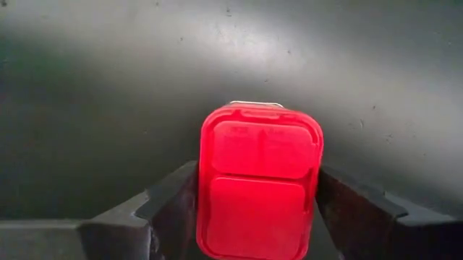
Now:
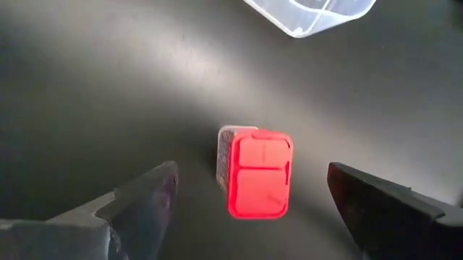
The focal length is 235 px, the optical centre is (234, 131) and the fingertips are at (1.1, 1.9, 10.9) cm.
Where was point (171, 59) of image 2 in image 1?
[217, 44]
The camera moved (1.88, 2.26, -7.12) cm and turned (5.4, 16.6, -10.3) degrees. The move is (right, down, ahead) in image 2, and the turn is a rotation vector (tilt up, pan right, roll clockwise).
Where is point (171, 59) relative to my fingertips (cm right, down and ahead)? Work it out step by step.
Match in image 1: (217, 44)
Lens distortion: small
With the camera's turn undone = (217, 44) rotated by (-5.4, -16.6, 10.3) degrees = (162, 57)
Shift in x = 162 − 171 = -9 px, too small to triangulate
Estimated depth ≈ 23.0 cm
Right of the camera = (x − centre x) × depth ÷ focal length = (171 − 234) × 23.0 ÷ 235 = -6.2 cm
Down from the camera = (y − centre y) × depth ÷ focal length = (59 − 131) × 23.0 ÷ 235 = -7.0 cm
From the fingertips = (right, down, depth) − fingertips = (-6.2, -7.0, 23.0) − (1.1, 1.9, 10.9) = (-7.3, -8.9, 12.1) cm
Would the fingertips close on that exact spot? no
